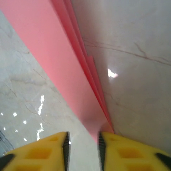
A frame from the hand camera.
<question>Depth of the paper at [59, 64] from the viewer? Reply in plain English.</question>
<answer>The z-distance from the camera to the paper at [59, 64] is 8.1 centimetres.</answer>
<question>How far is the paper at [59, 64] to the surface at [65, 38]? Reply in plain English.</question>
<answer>distance from the paper at [59, 64] to the surface at [65, 38] is roughly 1.6 centimetres</answer>
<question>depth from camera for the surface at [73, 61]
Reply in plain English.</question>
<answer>In this image, the depth of the surface at [73, 61] is roughly 7.5 centimetres.</answer>
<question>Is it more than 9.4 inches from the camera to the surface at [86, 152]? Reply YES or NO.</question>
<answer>NO</answer>
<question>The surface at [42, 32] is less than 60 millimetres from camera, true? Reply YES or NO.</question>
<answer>NO</answer>
